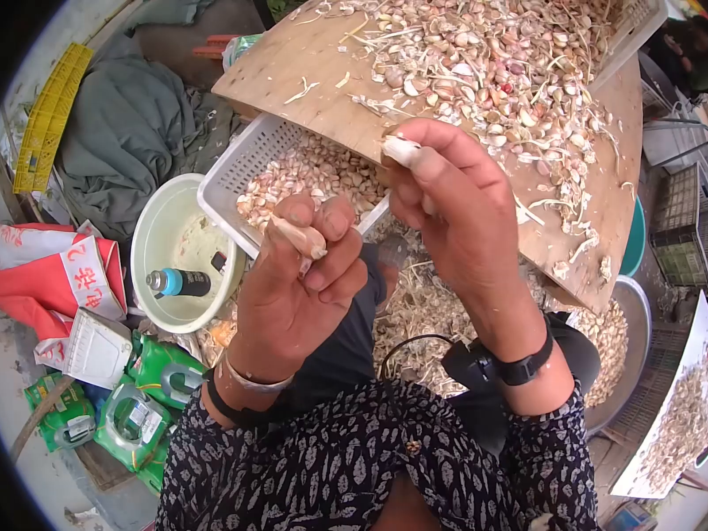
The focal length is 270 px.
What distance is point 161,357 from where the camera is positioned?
63.1 centimetres

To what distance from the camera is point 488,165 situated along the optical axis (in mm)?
136

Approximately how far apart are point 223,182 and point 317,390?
508mm

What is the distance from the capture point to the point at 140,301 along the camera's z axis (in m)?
0.69

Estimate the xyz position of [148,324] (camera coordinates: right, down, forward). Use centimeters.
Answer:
(-68.4, 18.5, 69.0)

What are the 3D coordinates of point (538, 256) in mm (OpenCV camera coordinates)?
(278, -15, 344)

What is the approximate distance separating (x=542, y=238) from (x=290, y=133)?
0.65 m

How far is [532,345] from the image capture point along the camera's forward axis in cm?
18.5

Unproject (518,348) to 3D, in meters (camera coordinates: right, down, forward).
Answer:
(0.134, 0.069, 0.187)

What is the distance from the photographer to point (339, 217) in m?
0.15

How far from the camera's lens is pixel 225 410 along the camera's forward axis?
230mm

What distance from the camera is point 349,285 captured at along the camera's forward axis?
0.17 m

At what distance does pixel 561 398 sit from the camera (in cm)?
19.3

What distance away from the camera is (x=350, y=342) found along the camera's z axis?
1.213 ft

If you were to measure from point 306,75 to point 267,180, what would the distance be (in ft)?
1.07
